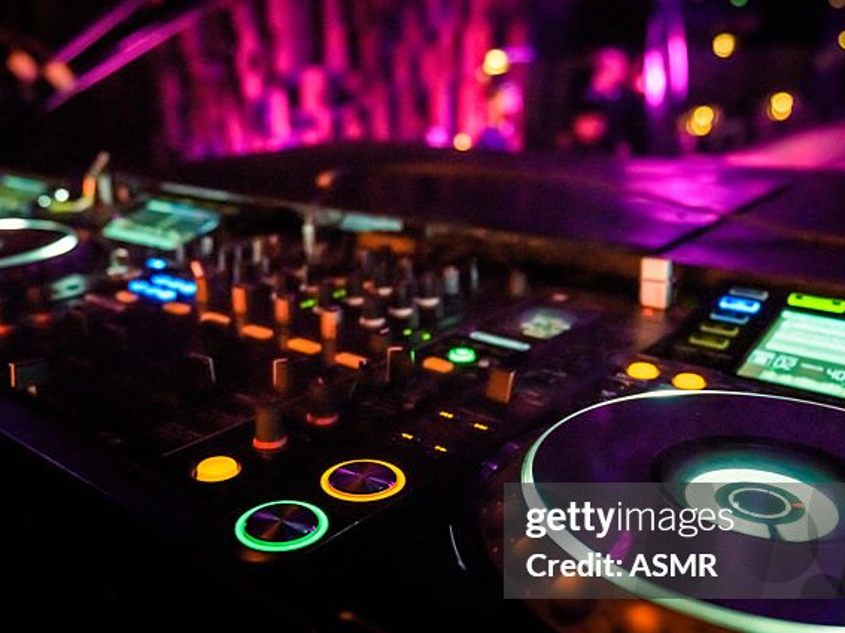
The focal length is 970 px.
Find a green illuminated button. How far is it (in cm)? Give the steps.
Position in the image: (282, 526)
Opposite edges: (233, 532), (328, 520)
Span in the image = √((328 - 233)² + (532 - 520)²) = 96 px
Real span ≈ 3.5 cm
Depth = focal length × real span / span in the image = 970 × 3.5 / 96 = 35.4 cm
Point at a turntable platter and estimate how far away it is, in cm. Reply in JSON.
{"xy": [783, 523], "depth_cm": 33.1}
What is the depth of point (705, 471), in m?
0.370
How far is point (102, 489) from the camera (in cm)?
39.2
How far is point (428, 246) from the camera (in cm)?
64.2
